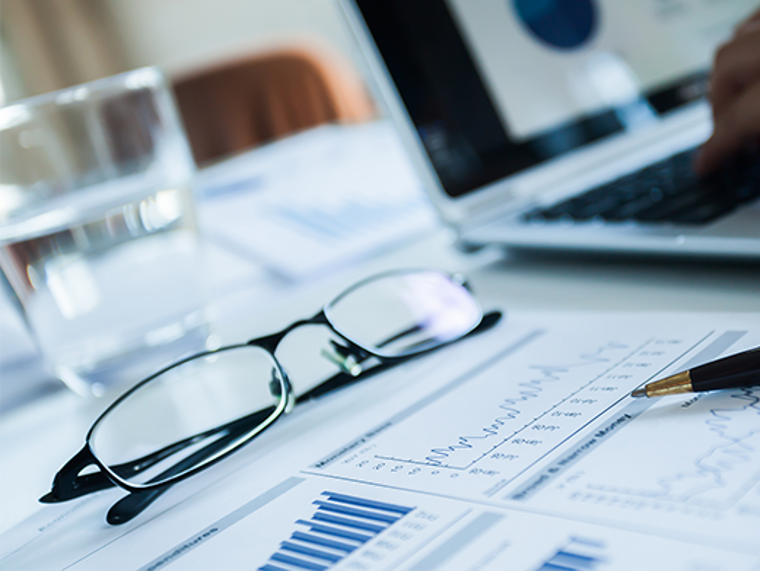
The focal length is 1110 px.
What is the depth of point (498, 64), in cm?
47.5
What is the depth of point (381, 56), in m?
0.442
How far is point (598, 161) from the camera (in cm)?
49.5
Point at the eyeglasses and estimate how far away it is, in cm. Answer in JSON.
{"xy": [263, 384], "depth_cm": 35.6}
